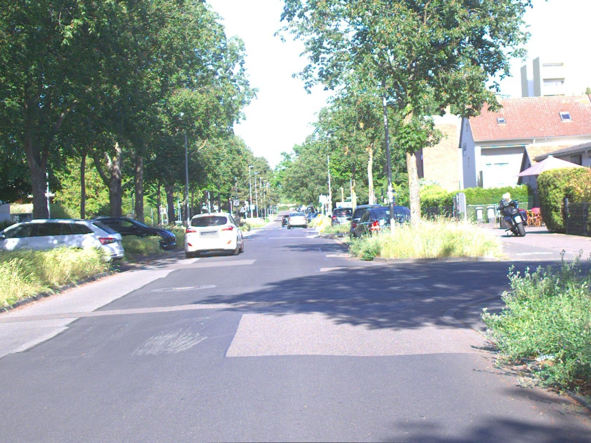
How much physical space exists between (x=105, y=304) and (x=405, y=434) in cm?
1386

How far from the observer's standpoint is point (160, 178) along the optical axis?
2890 inches

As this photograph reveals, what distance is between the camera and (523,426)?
8628 mm

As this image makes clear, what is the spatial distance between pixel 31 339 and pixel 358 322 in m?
4.15

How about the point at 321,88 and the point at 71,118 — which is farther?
the point at 71,118

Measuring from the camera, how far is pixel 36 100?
39.0 metres

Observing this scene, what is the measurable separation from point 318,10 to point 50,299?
14103 mm

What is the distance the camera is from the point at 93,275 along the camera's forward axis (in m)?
29.8

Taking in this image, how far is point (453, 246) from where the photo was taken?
31.5 metres

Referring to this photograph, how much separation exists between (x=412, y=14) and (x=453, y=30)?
1.28 meters

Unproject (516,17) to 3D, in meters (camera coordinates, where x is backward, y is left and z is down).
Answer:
(-36.00, -6.30, -5.76)

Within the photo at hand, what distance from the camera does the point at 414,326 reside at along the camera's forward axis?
51.5 ft

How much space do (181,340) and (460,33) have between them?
782 inches

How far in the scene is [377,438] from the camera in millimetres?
8241

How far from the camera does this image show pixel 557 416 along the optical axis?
29.4ft

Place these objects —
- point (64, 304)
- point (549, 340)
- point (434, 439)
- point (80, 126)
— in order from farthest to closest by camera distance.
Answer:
1. point (80, 126)
2. point (64, 304)
3. point (549, 340)
4. point (434, 439)

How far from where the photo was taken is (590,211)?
40.1m

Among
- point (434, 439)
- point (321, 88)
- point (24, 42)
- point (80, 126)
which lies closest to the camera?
point (434, 439)

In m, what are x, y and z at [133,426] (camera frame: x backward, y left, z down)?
(-8.76, 1.12, 1.41)

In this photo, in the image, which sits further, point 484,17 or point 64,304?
point 484,17

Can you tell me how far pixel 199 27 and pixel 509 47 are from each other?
10033mm

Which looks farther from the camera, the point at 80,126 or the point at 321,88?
the point at 80,126

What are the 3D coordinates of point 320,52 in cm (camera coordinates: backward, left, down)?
(-3655, -72, -486)
